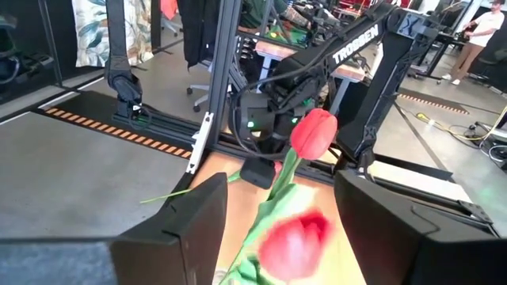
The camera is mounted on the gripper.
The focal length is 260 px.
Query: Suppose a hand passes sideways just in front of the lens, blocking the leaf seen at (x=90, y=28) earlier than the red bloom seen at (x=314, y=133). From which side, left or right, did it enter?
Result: Left.
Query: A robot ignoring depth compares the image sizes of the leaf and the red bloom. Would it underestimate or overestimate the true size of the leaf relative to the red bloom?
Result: Underestimate.
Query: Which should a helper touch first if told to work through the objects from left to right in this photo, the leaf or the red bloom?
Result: The leaf.
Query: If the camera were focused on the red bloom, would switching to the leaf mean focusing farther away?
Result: Yes.
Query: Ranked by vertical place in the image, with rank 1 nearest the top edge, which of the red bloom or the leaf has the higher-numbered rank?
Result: The red bloom.
